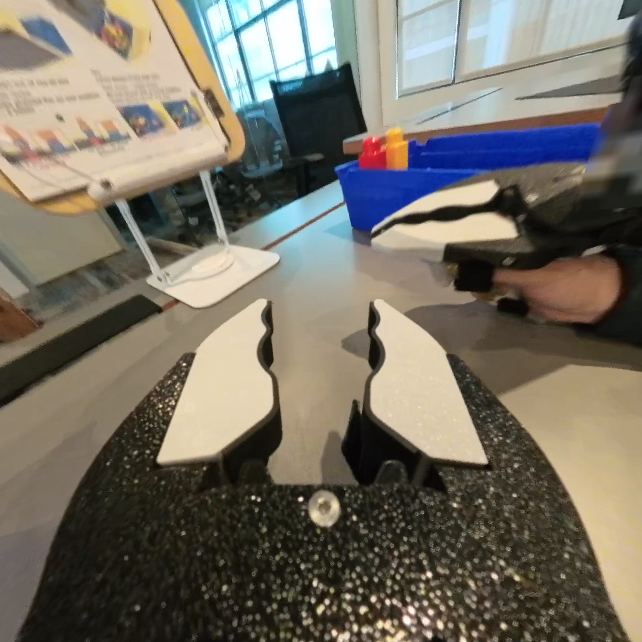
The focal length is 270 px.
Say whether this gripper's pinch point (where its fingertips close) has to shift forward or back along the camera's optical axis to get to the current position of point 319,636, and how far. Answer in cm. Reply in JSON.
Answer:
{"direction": "back", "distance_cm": 10.7}

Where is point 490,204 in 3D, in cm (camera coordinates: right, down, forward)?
(11.8, -8.1, 18.7)

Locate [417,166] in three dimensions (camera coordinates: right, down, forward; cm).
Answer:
(19.4, -30.9, 54.0)

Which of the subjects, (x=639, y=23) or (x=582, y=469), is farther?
(x=582, y=469)

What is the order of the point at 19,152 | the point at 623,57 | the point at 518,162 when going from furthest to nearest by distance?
the point at 623,57 > the point at 518,162 > the point at 19,152

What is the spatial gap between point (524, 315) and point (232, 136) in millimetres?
498

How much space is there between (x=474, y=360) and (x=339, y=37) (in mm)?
4716

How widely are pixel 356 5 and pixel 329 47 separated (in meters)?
0.84

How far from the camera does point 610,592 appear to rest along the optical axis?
0.388 ft

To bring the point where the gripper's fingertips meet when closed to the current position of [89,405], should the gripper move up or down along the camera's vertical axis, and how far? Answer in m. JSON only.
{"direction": "down", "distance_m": 0.095}

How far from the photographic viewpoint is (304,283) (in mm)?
382

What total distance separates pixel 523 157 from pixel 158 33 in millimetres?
554

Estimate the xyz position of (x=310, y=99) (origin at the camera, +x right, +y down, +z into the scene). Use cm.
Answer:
(-5.2, -108.5, 132.1)

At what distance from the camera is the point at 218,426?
0.223ft

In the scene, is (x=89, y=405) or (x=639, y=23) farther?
(x=89, y=405)

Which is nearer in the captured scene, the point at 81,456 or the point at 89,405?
the point at 81,456

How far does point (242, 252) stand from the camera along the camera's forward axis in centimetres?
51.1

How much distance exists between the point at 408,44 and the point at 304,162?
12.003 feet

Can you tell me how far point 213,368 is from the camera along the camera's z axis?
0.280 ft

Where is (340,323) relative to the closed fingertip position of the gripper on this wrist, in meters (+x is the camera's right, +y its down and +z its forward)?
(0.021, 0.012, 0.154)

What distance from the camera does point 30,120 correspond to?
0.28 meters

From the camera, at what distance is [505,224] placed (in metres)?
0.17

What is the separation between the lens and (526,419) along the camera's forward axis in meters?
0.18

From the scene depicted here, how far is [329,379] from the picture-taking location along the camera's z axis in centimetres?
24.1

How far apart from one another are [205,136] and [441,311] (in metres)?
0.43

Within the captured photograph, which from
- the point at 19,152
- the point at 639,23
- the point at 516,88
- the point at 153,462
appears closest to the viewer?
the point at 153,462

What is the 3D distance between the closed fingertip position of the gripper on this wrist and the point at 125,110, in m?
0.40
